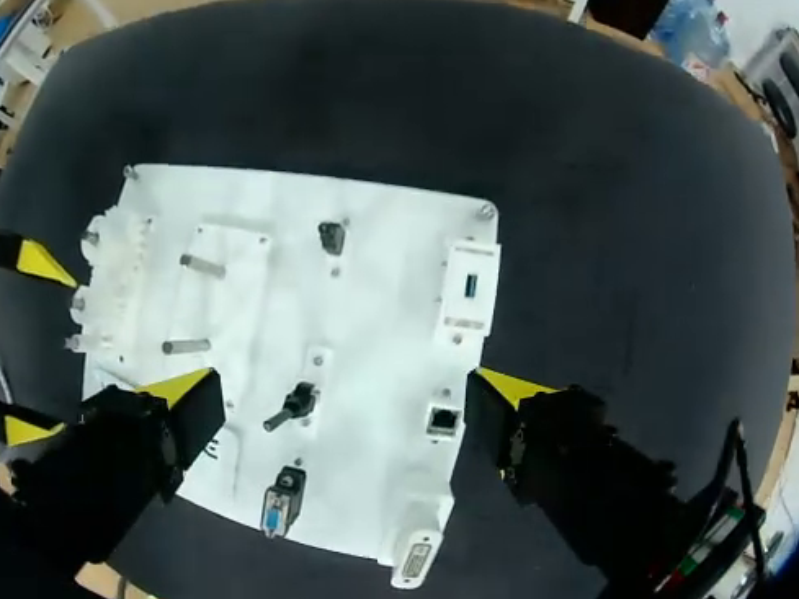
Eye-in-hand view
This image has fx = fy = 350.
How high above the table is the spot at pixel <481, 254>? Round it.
1 in
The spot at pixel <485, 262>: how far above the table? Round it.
1 in
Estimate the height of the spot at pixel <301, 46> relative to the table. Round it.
0 in
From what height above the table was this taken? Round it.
8 in
